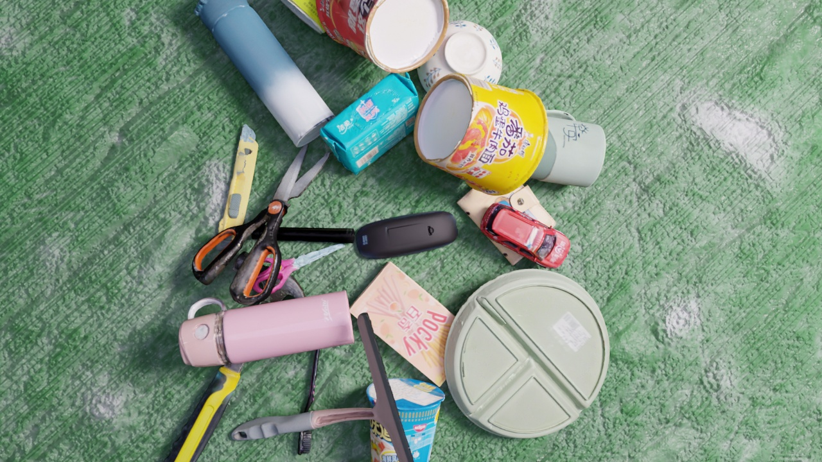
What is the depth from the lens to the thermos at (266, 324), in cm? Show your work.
Edges: (178, 346), (350, 317)
Real size parallel to the image plane ≈ 20.9 cm
Size in pixels = √((350 - 178)² + (346 - 317)²) = 174 px
Focal length ≈ 590 px
Distance from the camera = focal length × real size / size in pixels = 590 × 20.9 / 174 = 70.9 cm
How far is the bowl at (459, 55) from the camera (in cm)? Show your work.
Edges: (417, 68), (502, 68)
Real size parallel to the image plane ≈ 11.0 cm
Size in pixels = 502 - 417 = 85 px
Distance from the camera = focal length × real size / size in pixels = 590 × 11.0 / 85 = 76.4 cm
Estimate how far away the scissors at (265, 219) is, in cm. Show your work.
Edges: (330, 152), (200, 282)
Real size parallel to the image plane ≈ 22.9 cm
Size in pixels = √((330 - 200)² + (282 - 152)²) = 184 px
Distance from the camera = focal length × real size / size in pixels = 590 × 22.9 / 184 = 73.4 cm
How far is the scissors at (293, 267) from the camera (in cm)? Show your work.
Edges: (271, 292), (344, 244)
Real size parallel to the image plane ≈ 11.1 cm
Size in pixels = √((344 - 271)² + (292 - 244)²) = 87 px
Distance from the camera = focal length × real size / size in pixels = 590 × 11.1 / 87 = 75.3 cm
